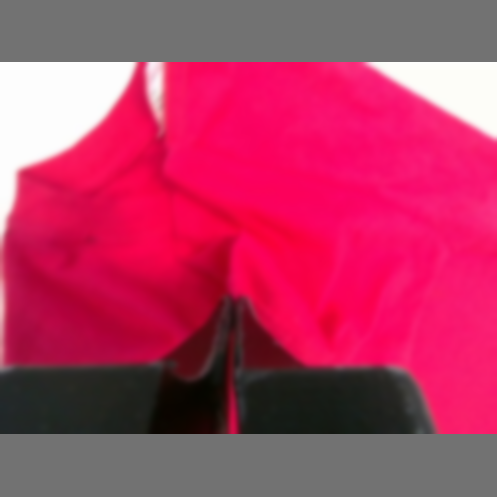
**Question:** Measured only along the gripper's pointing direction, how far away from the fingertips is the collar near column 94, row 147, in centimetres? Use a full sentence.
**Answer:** The forward offset of the collar near column 94, row 147 from the gripper's fingertips along the gripper's axis is 7.5 centimetres.

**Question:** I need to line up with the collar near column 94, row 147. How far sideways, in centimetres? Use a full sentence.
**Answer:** The side offset from the fingertips to the collar near column 94, row 147 works out to 8.0 centimetres to the left.

